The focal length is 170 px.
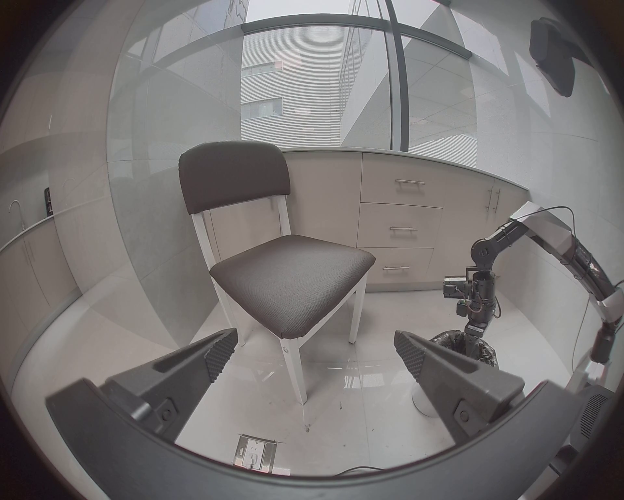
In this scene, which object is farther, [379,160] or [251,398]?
[379,160]

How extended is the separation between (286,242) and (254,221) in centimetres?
30.6

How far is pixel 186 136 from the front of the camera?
564 mm

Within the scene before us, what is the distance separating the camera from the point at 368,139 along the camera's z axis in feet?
3.297

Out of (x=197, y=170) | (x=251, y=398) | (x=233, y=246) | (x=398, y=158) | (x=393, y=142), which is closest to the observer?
(x=197, y=170)

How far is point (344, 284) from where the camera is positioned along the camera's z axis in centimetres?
37.3

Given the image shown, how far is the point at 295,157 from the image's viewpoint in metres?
0.672

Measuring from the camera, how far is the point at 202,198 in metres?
0.400

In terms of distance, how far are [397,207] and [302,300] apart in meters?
0.665

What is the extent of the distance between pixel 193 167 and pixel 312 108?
1.015 metres

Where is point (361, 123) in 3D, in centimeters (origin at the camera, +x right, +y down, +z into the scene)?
(34.8, -86.0, 96.8)

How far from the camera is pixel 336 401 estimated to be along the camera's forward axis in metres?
0.451

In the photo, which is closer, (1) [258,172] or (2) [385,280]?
(1) [258,172]

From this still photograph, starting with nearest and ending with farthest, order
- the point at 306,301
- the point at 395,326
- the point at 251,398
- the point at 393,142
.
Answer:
the point at 306,301 → the point at 251,398 → the point at 395,326 → the point at 393,142

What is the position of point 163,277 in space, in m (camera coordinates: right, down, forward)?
(-0.583, 0.112, 0.524)

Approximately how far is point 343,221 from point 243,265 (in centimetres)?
50.7

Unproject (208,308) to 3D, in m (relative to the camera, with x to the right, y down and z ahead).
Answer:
(-0.575, 0.335, 0.818)

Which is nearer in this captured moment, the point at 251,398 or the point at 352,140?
the point at 251,398

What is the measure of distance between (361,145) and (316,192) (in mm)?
639

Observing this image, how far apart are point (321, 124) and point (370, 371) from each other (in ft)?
4.683

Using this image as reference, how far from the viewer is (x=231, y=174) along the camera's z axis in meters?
0.450

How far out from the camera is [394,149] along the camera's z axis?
0.996 m

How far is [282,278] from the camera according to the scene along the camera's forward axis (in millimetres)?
386
